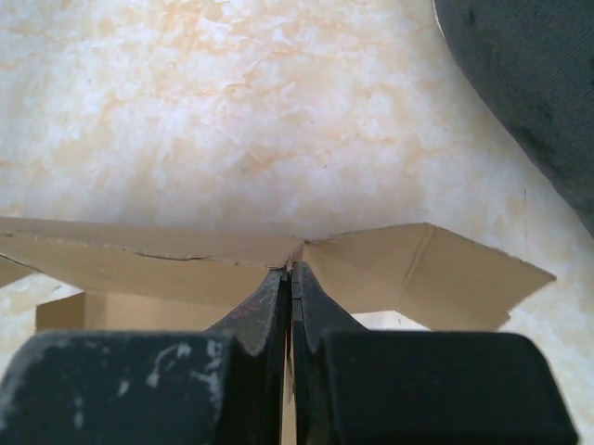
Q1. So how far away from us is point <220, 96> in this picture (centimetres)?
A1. I'd say 40.5 centimeters.

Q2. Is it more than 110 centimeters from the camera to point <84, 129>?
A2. No.

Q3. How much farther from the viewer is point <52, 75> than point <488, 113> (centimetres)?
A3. Depth difference is 8.9 centimeters.

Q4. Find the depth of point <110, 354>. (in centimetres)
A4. Looks like 3.2 centimeters.

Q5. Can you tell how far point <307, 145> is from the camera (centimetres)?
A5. About 38.1 centimeters.

